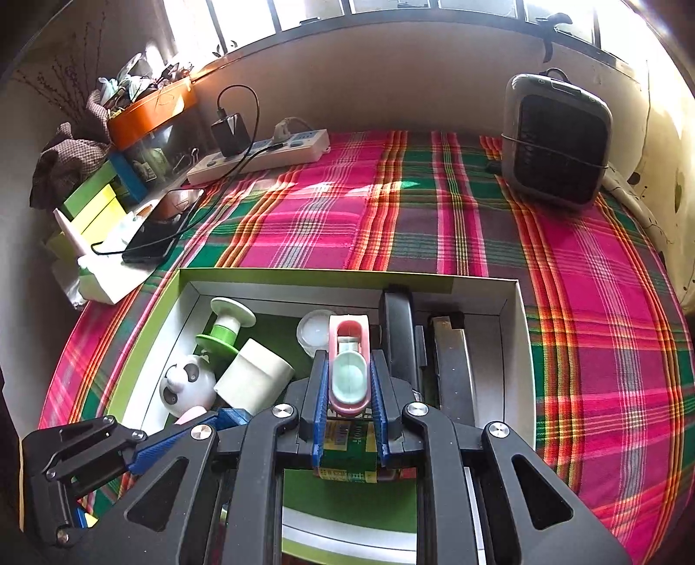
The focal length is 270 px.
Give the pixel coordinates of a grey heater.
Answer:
(556, 139)

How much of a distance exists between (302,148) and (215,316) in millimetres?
251

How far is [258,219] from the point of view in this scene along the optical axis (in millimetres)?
255

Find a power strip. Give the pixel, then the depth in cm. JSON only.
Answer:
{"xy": [261, 157], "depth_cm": 33.8}

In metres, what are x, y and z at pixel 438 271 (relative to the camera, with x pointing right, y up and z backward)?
(0.067, 0.015, -0.183)

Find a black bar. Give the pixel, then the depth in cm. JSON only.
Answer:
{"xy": [400, 330], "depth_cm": 12.8}

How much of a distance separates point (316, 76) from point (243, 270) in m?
0.409

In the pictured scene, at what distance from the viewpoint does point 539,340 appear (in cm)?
13.5

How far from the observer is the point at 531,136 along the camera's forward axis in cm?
16.9

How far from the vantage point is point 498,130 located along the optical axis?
32.2 centimetres

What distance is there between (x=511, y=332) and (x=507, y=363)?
0.059 feet

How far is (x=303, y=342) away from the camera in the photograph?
0.145m

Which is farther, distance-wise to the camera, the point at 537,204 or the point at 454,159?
the point at 454,159

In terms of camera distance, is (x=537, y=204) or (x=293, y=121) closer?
(x=537, y=204)

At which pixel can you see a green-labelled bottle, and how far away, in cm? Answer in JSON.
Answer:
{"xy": [348, 452], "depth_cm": 9.4}

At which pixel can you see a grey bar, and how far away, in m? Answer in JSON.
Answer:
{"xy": [452, 365], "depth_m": 0.127}

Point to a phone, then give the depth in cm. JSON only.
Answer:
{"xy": [152, 244], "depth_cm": 25.9}

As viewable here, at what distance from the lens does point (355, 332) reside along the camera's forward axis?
123 millimetres

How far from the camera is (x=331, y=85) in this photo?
1.192 feet

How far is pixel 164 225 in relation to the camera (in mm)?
286

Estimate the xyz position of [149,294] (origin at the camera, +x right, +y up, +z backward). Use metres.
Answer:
(-0.213, -0.003, -0.233)

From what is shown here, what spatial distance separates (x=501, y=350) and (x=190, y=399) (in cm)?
19.0

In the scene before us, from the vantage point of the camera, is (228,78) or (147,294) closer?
(147,294)
